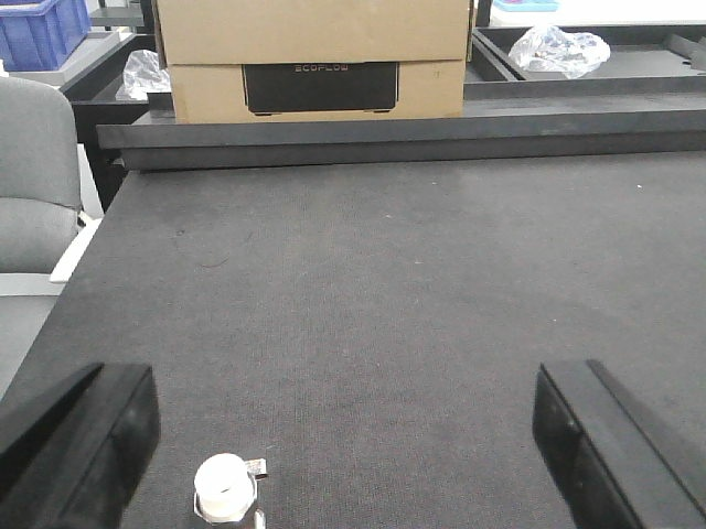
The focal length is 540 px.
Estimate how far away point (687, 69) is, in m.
1.637
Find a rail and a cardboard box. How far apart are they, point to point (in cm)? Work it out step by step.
Rail: at (386, 142), depth ≈ 89.2 cm
Cardboard box: at (314, 45), depth ≈ 82.3 cm
Offset in the image plane ≈ 17.5 cm
Depth offset = 89.2 - 82.3 = 6.9 cm
Distance = √(offset in the image plane² + depth offset²) = √(17.5² + 6.9²) = 18.8 cm
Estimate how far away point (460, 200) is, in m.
0.811
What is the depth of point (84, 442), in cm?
8.5
